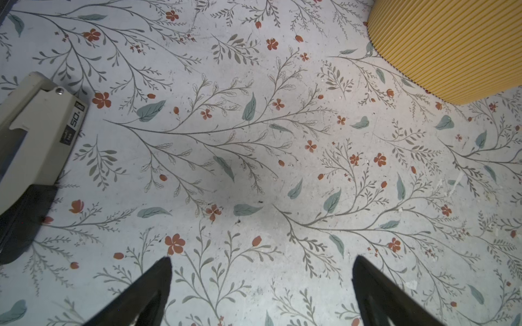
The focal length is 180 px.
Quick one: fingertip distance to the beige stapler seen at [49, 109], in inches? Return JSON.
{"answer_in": 8.8}
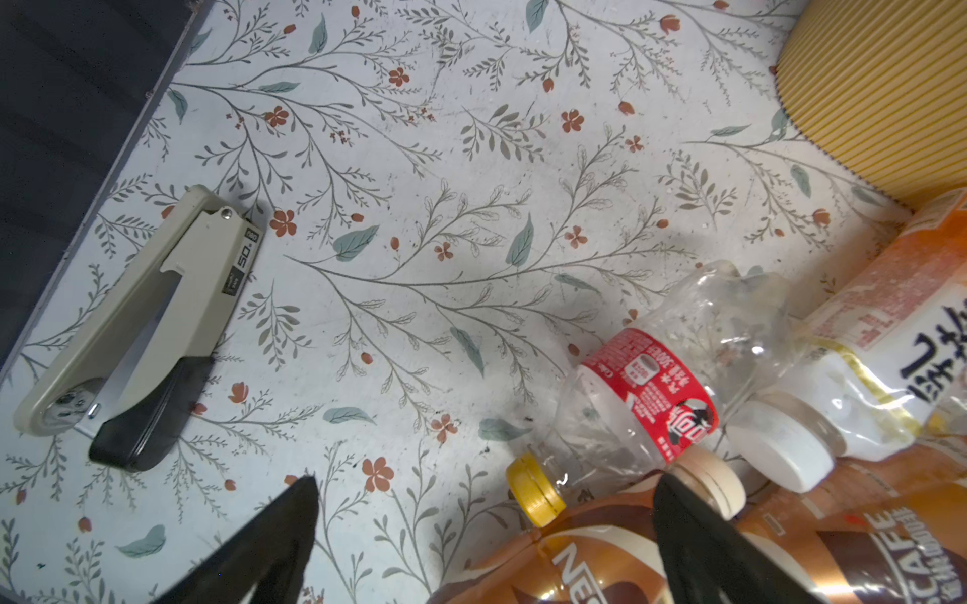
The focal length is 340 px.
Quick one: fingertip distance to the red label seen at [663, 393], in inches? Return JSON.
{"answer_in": 3.8}
